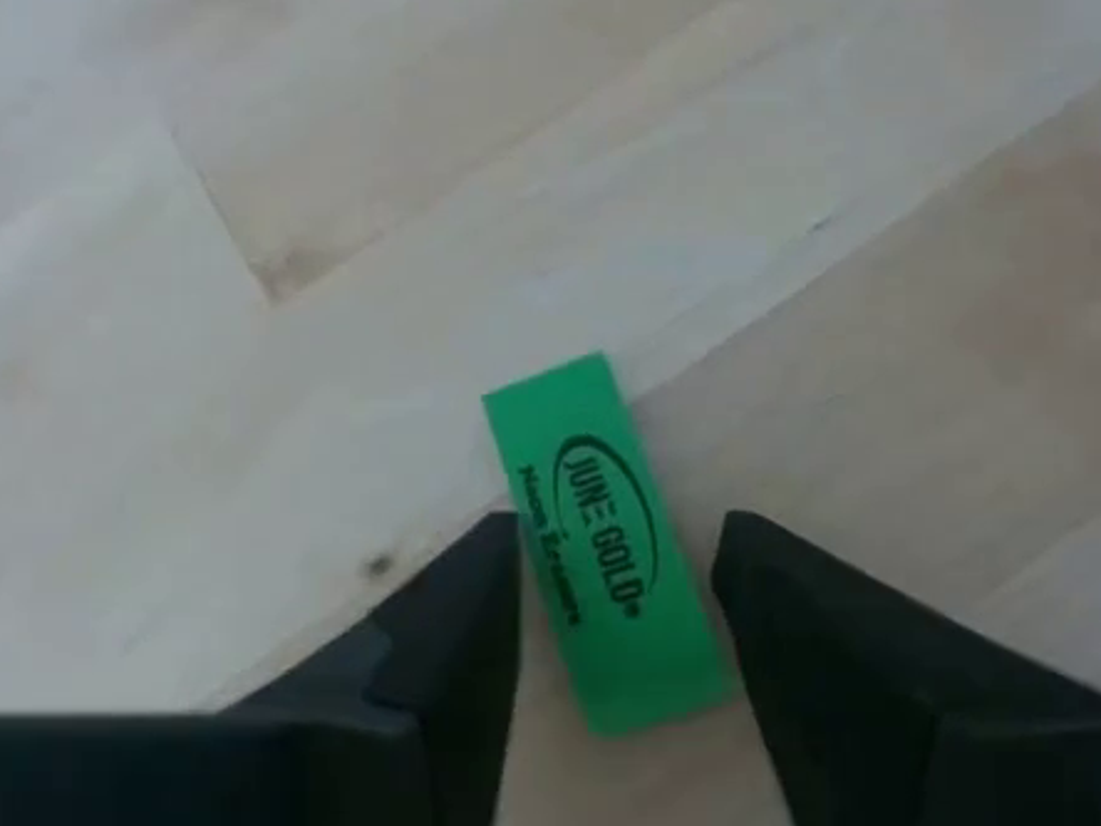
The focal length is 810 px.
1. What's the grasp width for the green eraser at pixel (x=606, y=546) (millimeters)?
18 mm
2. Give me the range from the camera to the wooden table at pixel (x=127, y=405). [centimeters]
12.2 cm
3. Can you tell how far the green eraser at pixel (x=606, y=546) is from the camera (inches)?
3.9 in
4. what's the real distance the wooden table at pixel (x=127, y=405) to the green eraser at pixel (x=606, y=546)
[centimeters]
7.7 cm
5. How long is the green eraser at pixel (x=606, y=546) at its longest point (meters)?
0.046 m
